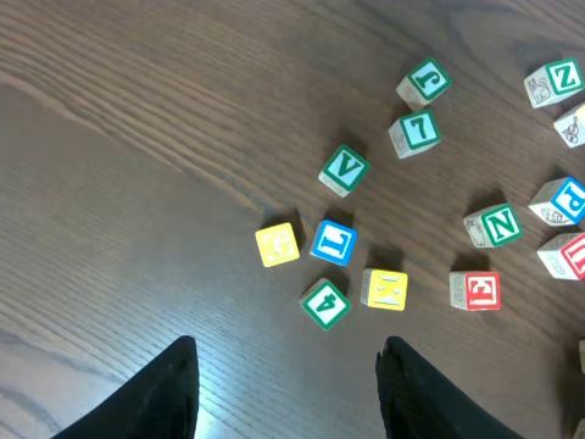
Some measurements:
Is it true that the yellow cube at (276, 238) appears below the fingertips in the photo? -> Nope.
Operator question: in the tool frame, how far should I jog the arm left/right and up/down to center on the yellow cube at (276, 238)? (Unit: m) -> Left: 0.008 m / down: 0.083 m.
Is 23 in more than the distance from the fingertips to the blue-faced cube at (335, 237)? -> Yep
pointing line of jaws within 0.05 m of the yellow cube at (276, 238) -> Nope
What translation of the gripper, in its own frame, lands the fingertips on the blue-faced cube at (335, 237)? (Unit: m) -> Right: 0.041 m / down: 0.083 m / forward: 0.214 m.
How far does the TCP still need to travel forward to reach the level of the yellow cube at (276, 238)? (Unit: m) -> Roughly 0.212 m.
